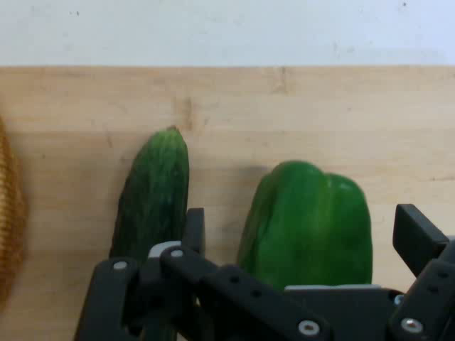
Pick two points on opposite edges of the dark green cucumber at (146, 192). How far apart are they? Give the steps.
Actual size ≈ 3.5 cm
Edges: (124, 189), (186, 200)
Size in pixels = √((186 − 124)² + (200 − 189)²) = 63 px
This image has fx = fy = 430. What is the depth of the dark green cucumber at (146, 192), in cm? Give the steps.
Depth = focal length × actual size / size in pixels = 430 × 3.5 / 63 = 23.9 cm
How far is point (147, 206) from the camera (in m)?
0.227
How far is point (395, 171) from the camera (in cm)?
27.0
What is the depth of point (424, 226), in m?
0.161
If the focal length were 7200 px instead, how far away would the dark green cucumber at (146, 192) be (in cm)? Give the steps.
Depth = focal length × actual size / size in pixels = 7200 × 3.5 / 63 = 400.0 cm
